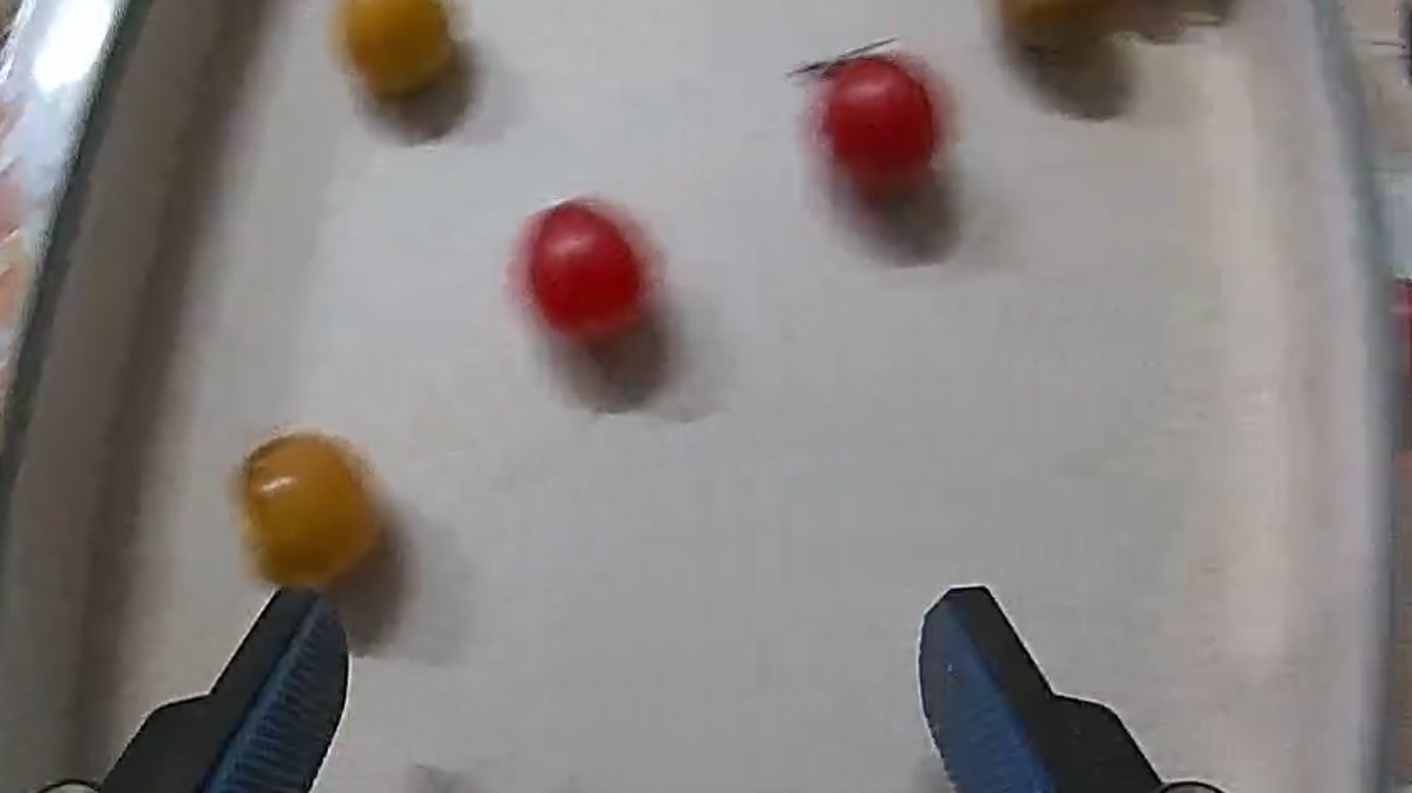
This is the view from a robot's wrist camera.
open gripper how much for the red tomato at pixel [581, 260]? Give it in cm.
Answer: Just about 1.8 cm.
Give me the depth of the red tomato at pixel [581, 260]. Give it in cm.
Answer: Depth: 14.9 cm.
